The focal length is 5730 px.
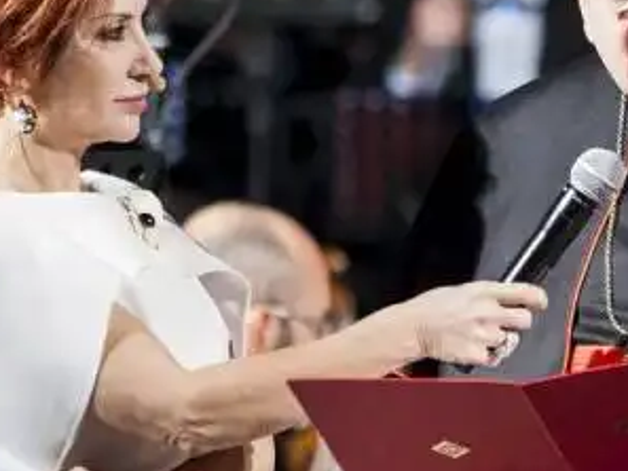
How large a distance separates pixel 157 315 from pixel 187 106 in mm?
8101

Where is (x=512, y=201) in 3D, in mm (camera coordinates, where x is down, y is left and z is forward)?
(-43, -255, 7334)

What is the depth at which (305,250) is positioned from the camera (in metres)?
10.8

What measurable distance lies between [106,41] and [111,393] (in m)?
0.44

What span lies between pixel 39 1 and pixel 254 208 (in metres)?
4.54

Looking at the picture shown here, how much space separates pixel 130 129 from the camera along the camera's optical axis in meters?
6.84

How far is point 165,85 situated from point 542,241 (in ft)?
2.19

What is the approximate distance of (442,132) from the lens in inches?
574

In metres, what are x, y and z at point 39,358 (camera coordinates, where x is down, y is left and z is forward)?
(0.14, 0.32, 6.65)

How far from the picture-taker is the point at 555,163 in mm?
7272

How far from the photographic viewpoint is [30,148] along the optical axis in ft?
22.4

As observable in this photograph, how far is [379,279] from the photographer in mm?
14183

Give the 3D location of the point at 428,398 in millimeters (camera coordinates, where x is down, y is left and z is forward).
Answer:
(180, -126, 6339)

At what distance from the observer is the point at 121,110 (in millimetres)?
6806

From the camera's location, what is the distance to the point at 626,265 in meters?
7.20

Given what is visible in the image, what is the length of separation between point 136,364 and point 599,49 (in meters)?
0.81

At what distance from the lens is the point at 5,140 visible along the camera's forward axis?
682cm

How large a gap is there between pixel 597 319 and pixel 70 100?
783 millimetres
